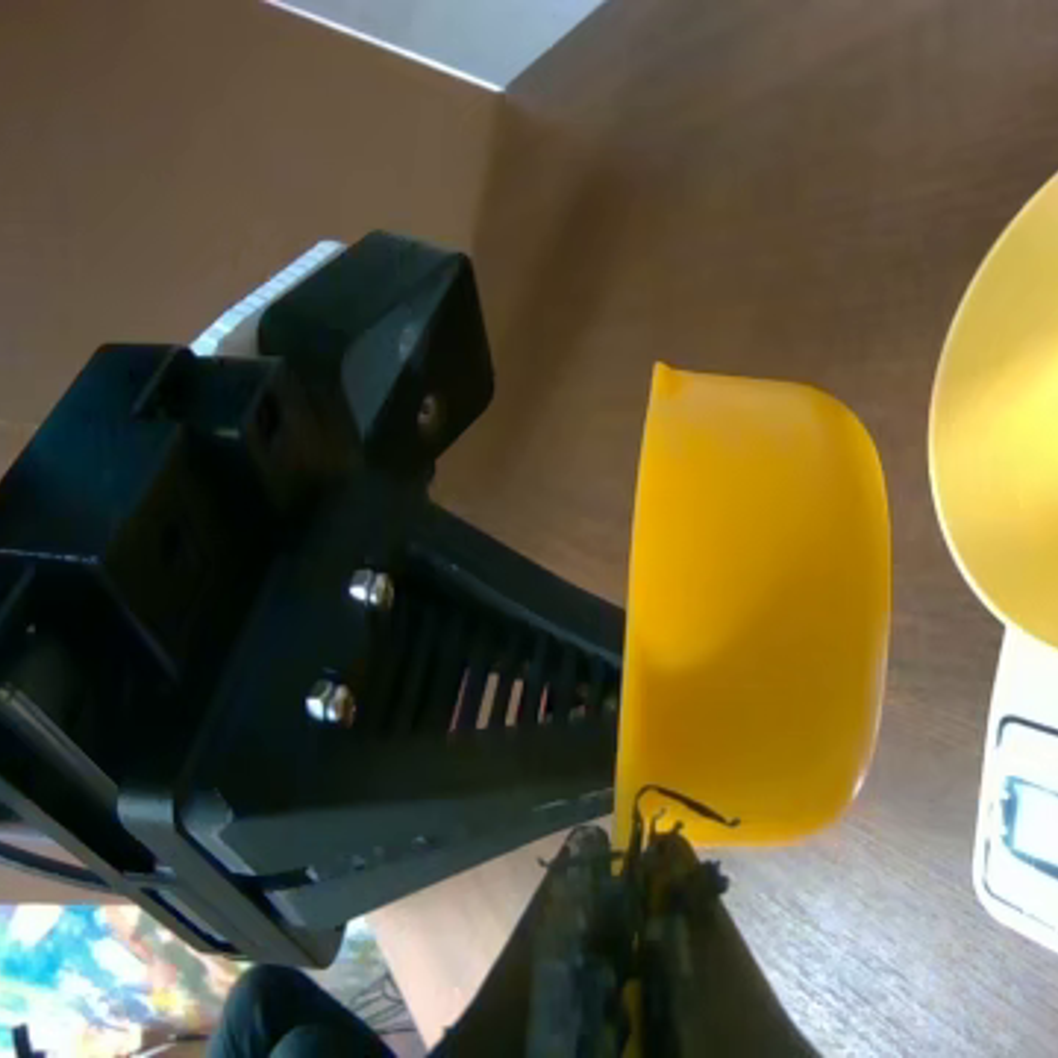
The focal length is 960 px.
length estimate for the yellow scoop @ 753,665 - 0.06m
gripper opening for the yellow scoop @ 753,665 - 0.03m
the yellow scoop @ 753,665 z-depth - 0.12m
